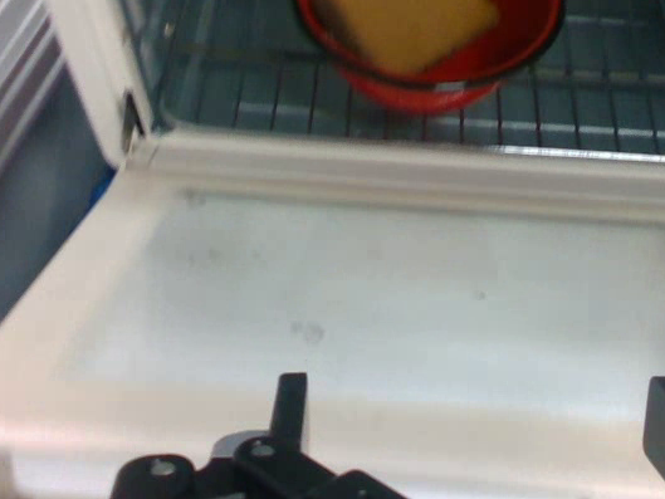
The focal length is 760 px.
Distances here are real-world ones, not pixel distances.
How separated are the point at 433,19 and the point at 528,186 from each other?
0.115m

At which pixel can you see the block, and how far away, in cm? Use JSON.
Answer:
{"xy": [405, 3], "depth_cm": 44.4}

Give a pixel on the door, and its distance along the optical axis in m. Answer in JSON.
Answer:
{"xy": [397, 297], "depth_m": 0.467}

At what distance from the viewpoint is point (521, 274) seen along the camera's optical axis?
18.64 inches

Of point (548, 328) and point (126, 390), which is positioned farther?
point (548, 328)

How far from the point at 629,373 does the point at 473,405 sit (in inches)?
3.68

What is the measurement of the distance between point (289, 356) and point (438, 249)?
0.117 meters

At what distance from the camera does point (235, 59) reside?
0.517 meters

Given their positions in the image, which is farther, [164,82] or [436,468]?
[164,82]

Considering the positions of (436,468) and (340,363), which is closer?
(436,468)

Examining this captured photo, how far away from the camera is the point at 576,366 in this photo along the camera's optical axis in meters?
0.442

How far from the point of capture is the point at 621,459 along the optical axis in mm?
251

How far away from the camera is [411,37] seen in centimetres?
44.8

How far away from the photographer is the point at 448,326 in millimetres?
457

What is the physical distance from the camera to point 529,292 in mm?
467

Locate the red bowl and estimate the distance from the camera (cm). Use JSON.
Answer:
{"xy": [518, 29], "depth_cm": 45.4}

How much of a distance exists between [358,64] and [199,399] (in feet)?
0.737

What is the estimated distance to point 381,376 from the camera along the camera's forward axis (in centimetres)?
44.0

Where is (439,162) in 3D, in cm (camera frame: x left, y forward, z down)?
(-6.6, 46.7, -5.3)

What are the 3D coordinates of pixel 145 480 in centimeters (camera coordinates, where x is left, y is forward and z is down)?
(2.9, 12.1, 3.6)
